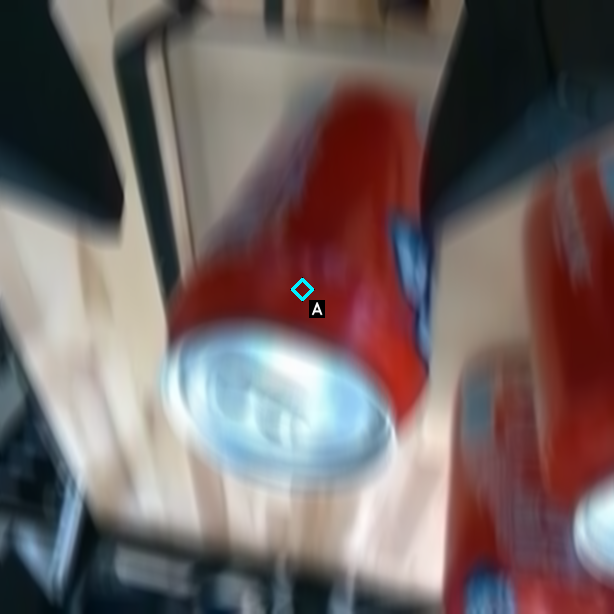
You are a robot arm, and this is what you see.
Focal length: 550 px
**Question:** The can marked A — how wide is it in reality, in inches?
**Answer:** 2.3 inches.

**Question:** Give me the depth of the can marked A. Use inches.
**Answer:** 4.5 inches.

